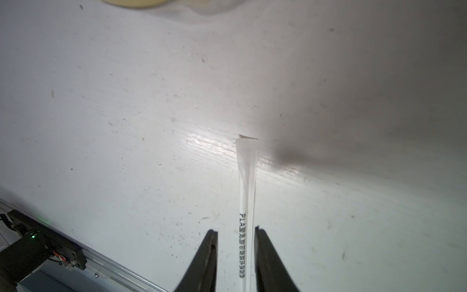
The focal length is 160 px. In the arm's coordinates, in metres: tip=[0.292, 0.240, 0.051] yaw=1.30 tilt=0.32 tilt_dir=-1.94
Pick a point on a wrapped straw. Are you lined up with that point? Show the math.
Wrapped straw: pixel (246, 177)
Spot straight below the gripper: (251, 190)
Error right in the image ≈ -0.004 m
Error up in the image ≈ 0.012 m
Image right, in the arm's axes = (cos(yaw), sin(yaw)) = (cos(1.30), sin(1.30)) = (0.267, 0.964)
Image up, in the arm's axes = (-sin(yaw), cos(yaw)) = (-0.964, 0.267)
Move = error right * image right + error up * image up = -0.004 * (0.267, 0.964) + 0.012 * (-0.964, 0.267) = (-0.013, -0.001) m
New position = tip + move = (0.292, 0.240) + (-0.013, -0.001) = (0.279, 0.239) m
Length of the move = sqrt((-0.013)^2 + (-0.001)^2) = 0.013 m
Lined up (within 0.02 m)? 0.013 < 0.02, so yes
